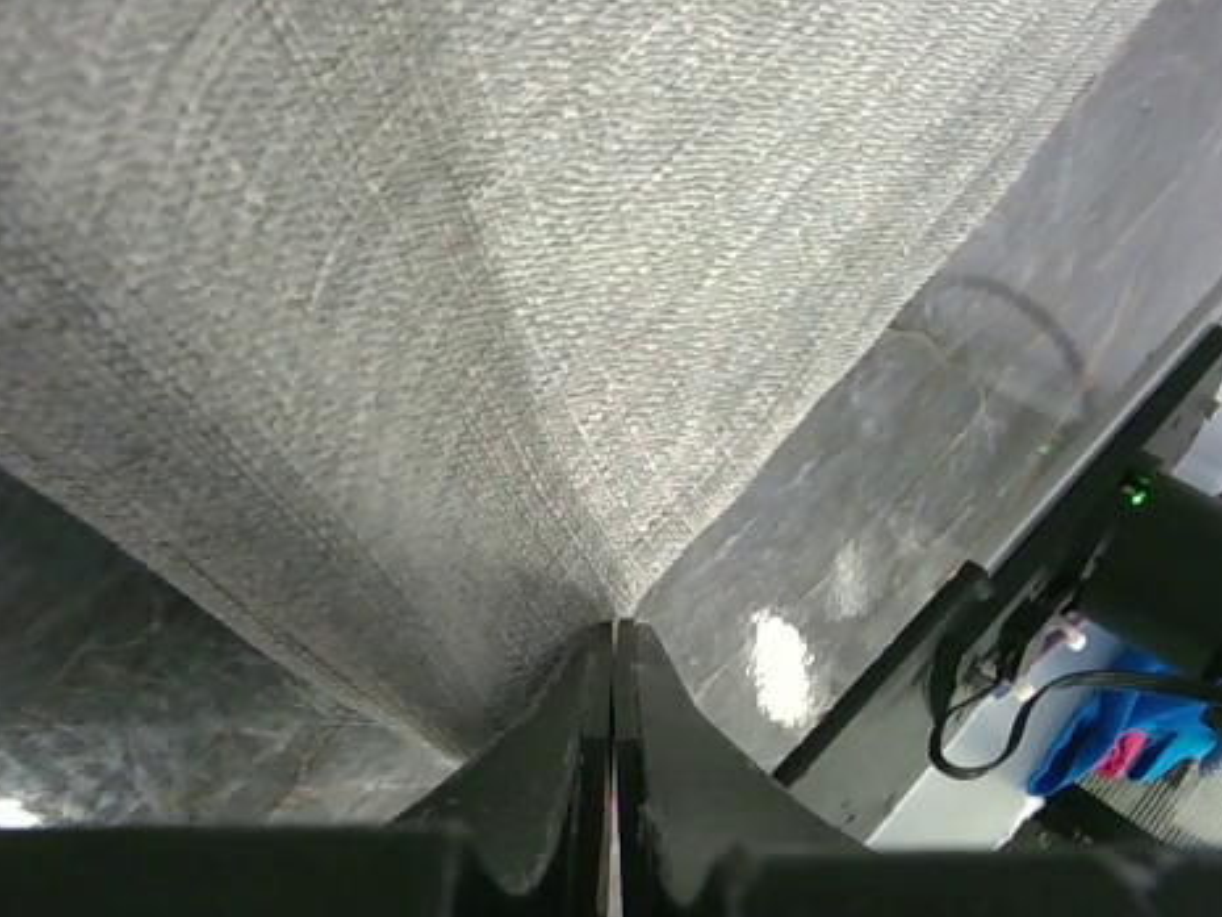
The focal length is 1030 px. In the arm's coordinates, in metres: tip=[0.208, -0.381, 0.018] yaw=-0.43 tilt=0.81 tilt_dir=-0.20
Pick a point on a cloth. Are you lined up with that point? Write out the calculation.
Cloth: pixel (390, 248)
Going straight down, the gripper lands at: (583, 628)
Error right in the picture ~ -0.023 m
Error up in the picture ~ 0.069 m
Picture right, in the arm's axes = (cos(yaw), sin(yaw)) = (cos(-0.43), sin(-0.43)) = (0.909, -0.417)
Picture up, in the arm's axes = (-sin(yaw), cos(yaw)) = (0.417, 0.909)
Move = error right * picture right + error up * picture up = -0.023 * (0.909, -0.417) + 0.069 * (0.417, 0.909) = (0.008, 0.072) m
Target = tip + move = (0.208, -0.381) + (0.008, 0.072) = (0.216, -0.309) m
Distance to move = sqrt(0.008**2 + 0.072**2) = 0.072 m
Lined up (within 0.02 m)? 0.072 >= 0.02, so no
